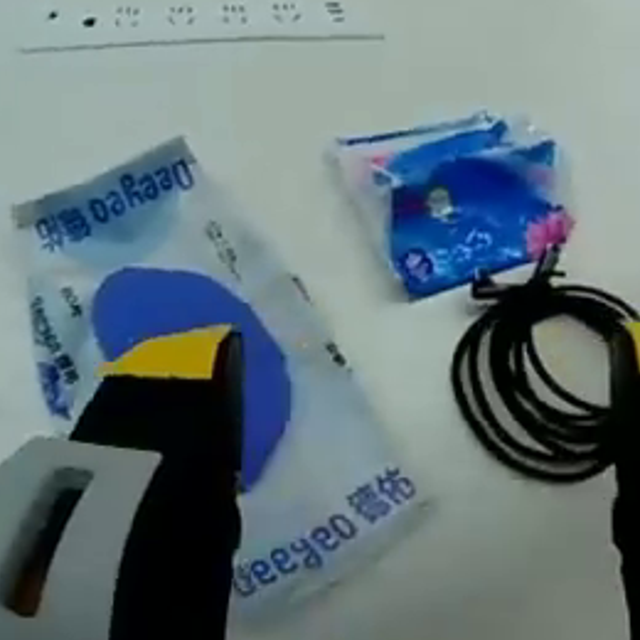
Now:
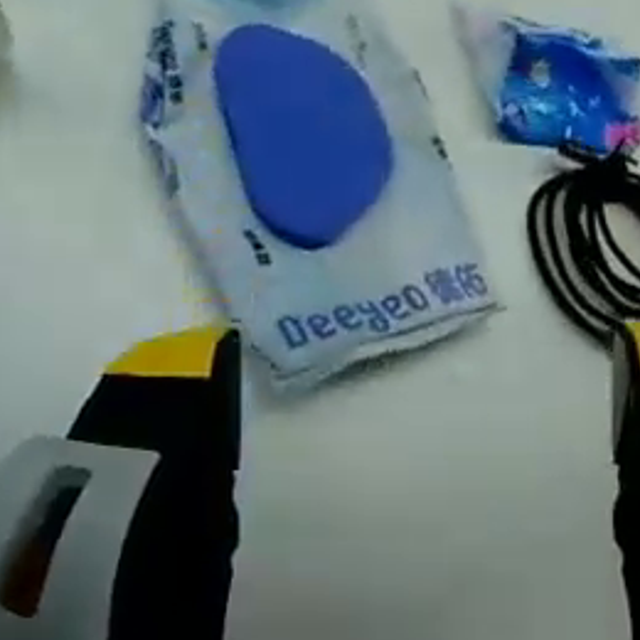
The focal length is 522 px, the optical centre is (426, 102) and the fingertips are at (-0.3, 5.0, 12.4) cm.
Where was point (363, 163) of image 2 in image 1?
[261, 397]
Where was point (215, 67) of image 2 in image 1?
[96, 332]
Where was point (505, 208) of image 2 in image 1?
[424, 382]
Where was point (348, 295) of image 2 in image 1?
[280, 538]
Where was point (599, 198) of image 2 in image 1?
[527, 325]
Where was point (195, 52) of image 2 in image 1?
[72, 321]
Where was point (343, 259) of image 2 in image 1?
[266, 502]
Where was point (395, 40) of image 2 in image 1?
[265, 236]
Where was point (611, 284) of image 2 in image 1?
[551, 420]
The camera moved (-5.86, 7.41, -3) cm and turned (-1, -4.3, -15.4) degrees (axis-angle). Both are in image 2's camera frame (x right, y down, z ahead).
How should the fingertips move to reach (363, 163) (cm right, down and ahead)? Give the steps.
Same point in image 1: (261, 397)
Lens distortion: too large to triangulate
Depth by eye ≈ 22.5 cm
Right of the camera = (x − centre x) × depth / focal length = (363 − 426) × 22.5 / 522 = -2.7 cm
Down from the camera = (y − centre y) × depth / focal length = (163 − 102) × 22.5 / 522 = 2.6 cm
From the fingertips = (right, down, depth) − fingertips = (-2.7, 2.6, 22.5) − (-0.3, 5.0, 12.4) = (-2.4, -2.4, 10.1) cm
Would closing now pinch that exact spot? no
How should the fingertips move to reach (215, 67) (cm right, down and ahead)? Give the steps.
Same point in image 1: (96, 332)
Lens distortion: too large to triangulate
Depth by eye ≈ 22.1 cm
Right of the camera ≈ -9.5 cm
Down from the camera ≈ -1.5 cm
From the fingertips = (right, down, depth) − fingertips = (-9.5, -1.5, 22.1) − (-0.3, 5.0, 12.4) = (-9.2, -6.5, 9.7) cm
Would closing now pinch that exact spot? no
